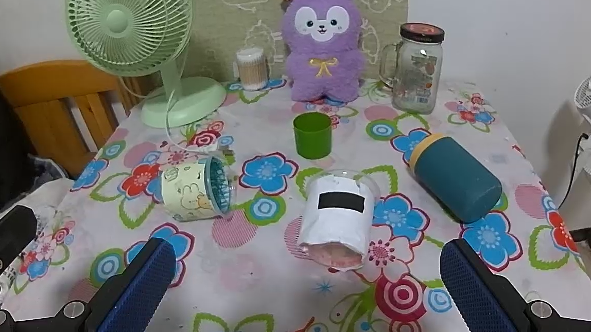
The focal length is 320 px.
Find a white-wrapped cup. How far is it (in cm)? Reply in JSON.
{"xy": [334, 234], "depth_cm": 26.2}
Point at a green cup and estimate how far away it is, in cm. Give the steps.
Pixel: (311, 127)
Endpoints: (312, 111), (312, 159)
Apparent size = 159 − 111 = 48 px
Real size ≈ 6.8 cm
Distance from the camera = focal length × real size ÷ apparent size = 320 × 6.8 ÷ 48 = 45.3 cm
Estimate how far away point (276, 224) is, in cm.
34.8
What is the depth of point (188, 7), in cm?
40.1
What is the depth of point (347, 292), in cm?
27.6
